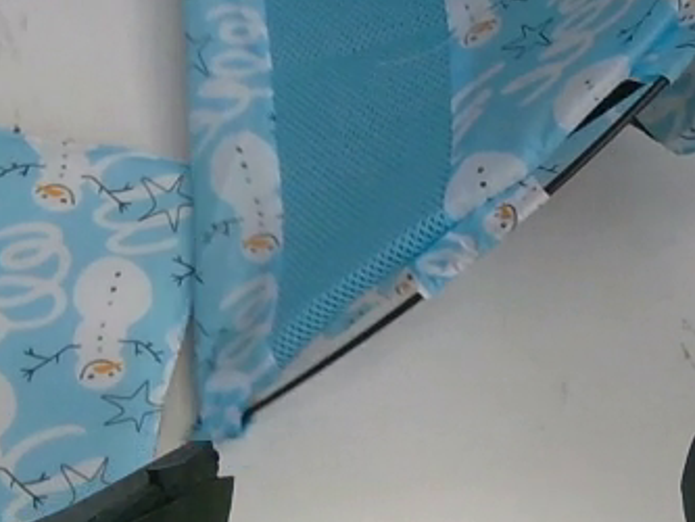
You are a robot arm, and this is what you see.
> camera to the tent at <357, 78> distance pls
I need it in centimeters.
about 41.5 centimetres
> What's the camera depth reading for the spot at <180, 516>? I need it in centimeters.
about 12.4 centimetres
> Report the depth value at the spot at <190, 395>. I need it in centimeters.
about 38.8 centimetres
